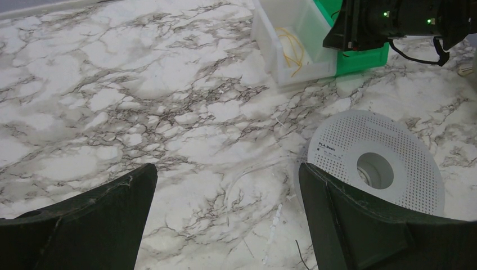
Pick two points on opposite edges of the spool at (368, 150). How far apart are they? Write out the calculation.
Physical size ≈ 19.2 cm
Opposite edges: (318, 127), (443, 186)
Apparent size = √((443 − 318)² + (186 − 127)²) = 138 px
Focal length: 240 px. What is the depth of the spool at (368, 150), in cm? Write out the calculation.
Distance = focal length × physical size ÷ apparent size = 240 × 19.2 ÷ 138 = 33.4 cm
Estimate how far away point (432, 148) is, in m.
0.449
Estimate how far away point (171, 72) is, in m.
0.459
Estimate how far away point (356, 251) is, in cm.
8.0
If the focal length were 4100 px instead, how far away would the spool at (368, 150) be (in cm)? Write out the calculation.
Distance = focal length × physical size ÷ apparent size = 4100 × 19.2 ÷ 138 = 570.4 cm
